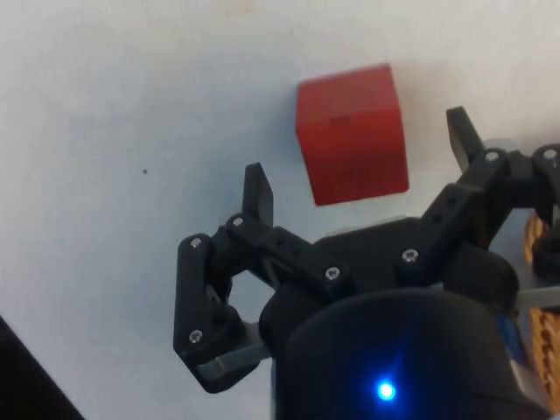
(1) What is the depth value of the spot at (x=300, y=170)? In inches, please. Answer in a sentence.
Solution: It's 12.6 in away.
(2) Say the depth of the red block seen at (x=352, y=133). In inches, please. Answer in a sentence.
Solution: That's 9.7 in.
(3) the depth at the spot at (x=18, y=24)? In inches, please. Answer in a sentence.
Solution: It's 10.9 in away.
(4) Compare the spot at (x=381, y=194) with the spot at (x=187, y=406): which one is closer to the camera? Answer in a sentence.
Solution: The spot at (x=381, y=194) is in front.
